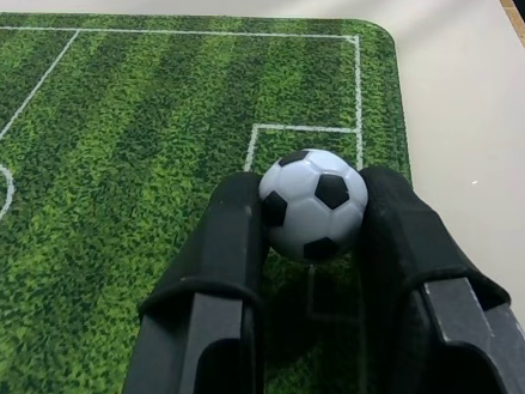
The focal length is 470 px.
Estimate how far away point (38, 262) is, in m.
0.106
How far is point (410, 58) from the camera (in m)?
0.156
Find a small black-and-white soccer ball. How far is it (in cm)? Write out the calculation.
Pixel: (311, 205)
Opposite edges: (303, 150), (327, 259)
Span in the image = √((327 − 303)² + (259 − 150)²) = 112 px
Real span ≈ 2.1 cm
Distance from the camera = focal length × real span ÷ span in the image = 470 × 2.1 ÷ 112 = 8.8 cm
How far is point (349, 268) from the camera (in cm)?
10.0
